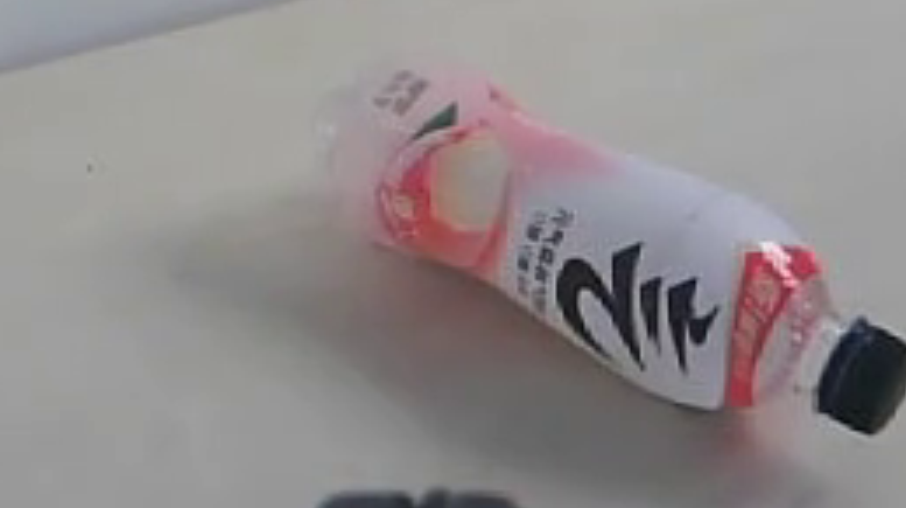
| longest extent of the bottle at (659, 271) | 214 mm |
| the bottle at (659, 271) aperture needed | 61 mm |
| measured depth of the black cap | 499 mm |
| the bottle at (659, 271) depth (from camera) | 506 mm |
